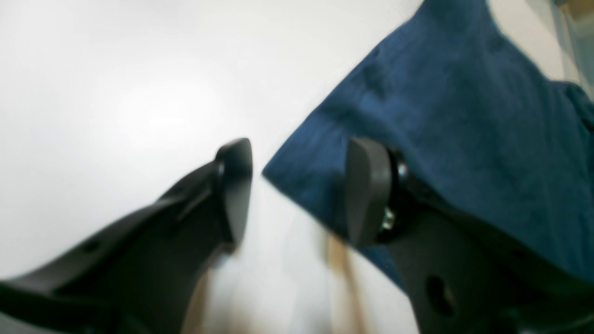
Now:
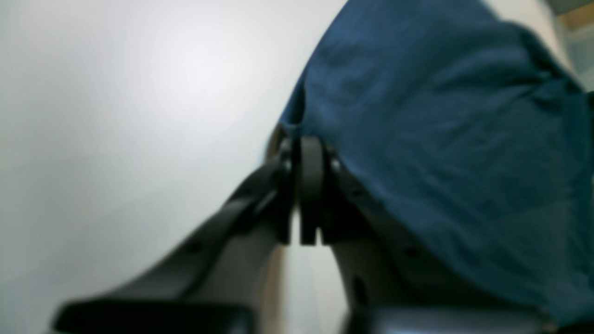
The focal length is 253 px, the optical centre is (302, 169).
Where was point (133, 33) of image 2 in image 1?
out of view
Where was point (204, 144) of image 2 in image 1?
out of view
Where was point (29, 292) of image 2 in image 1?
out of view
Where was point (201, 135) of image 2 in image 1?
out of view
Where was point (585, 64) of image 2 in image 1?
out of view
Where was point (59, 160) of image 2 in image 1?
out of view
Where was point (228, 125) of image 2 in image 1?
out of view
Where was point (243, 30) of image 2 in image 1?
out of view
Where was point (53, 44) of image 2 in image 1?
out of view
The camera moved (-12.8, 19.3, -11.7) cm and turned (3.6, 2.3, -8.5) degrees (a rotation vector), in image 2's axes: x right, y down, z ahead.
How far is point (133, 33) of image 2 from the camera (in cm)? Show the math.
In image 1: out of view, so can't triangulate
Estimated depth ≈ 13.3 cm
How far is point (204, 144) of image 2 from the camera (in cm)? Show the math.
In image 1: out of view, so can't triangulate
Estimated depth ≈ 14.0 cm
